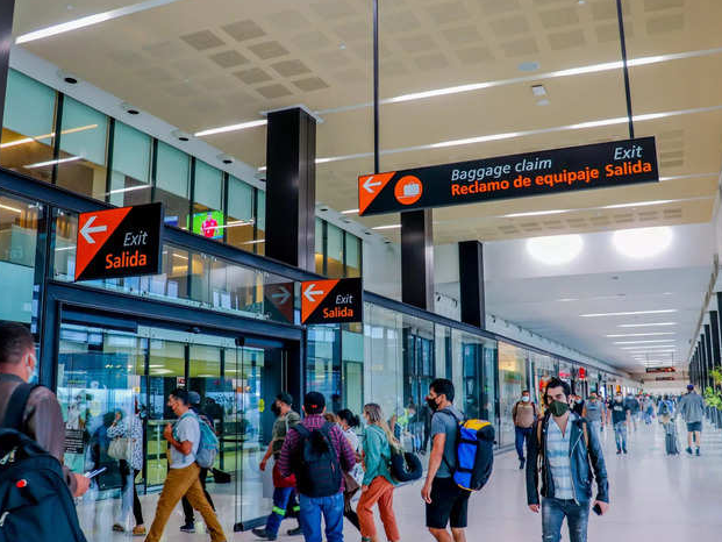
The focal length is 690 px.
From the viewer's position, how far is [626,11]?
736 centimetres

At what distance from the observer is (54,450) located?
2288mm

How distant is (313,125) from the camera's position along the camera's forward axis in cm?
1015

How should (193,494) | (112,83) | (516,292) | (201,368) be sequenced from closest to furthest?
(193,494) < (112,83) < (201,368) < (516,292)

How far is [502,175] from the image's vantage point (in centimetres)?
608

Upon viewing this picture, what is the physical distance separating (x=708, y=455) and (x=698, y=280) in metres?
4.71

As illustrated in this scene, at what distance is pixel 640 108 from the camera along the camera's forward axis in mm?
9862

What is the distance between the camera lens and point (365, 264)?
1779 cm

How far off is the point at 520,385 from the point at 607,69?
47.8 feet

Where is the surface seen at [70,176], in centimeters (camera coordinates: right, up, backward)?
(-402, 131, -963)

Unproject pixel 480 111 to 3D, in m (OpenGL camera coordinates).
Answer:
(1.73, 2.30, -9.95)

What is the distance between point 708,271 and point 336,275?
30.2ft

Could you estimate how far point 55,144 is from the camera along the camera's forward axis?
9.45 metres

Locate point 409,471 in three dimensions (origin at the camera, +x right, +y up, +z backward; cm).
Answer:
(45, -183, -628)

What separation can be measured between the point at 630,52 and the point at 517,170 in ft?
10.9

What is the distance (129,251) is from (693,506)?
7.65 m

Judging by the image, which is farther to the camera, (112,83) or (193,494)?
(112,83)

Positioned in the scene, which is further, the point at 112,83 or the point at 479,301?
the point at 479,301

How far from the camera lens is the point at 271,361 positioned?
9012mm

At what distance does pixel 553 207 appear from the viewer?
574 inches

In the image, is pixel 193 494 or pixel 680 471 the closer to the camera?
pixel 193 494

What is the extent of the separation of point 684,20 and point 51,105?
26.1 feet

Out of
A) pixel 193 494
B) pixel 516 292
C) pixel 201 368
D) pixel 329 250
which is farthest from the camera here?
pixel 516 292
